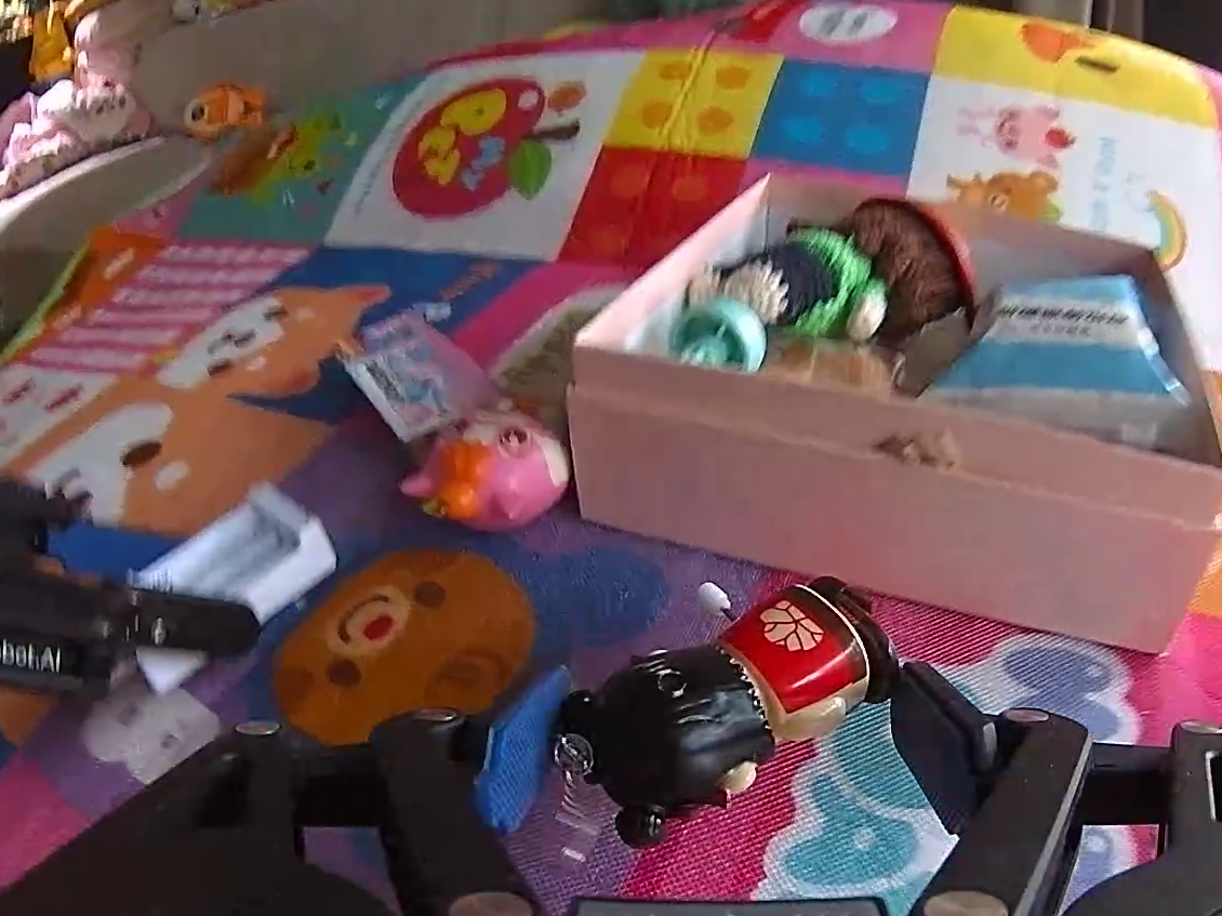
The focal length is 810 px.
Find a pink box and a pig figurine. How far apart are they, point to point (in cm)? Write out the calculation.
Pink box: pixel (1067, 532), depth ≈ 20.6 cm
Pig figurine: pixel (496, 469), depth ≈ 24.4 cm
Offset across the image ≈ 16.5 cm
Depth offset = 24.4 − 20.6 = 3.8 cm
Straight-line distance = √(offset across the image² + depth offset²) = √(16.5² + 3.8²) = 16.9 cm
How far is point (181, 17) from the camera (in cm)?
140.4
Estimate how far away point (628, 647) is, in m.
0.228
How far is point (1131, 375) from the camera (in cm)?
22.9
